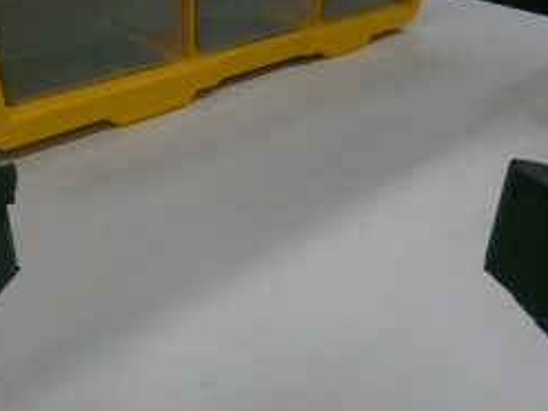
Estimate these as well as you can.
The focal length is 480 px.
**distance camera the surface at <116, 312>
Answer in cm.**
17.1 cm from the camera.

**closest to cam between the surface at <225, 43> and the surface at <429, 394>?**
The surface at <429, 394> is nearer.

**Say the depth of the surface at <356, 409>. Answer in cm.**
That's 15.2 cm.

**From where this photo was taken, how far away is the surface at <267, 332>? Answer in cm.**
I'd say 17.2 cm.

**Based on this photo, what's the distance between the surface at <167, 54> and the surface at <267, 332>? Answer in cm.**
I'd say 18.9 cm.

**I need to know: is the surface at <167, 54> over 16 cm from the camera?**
yes

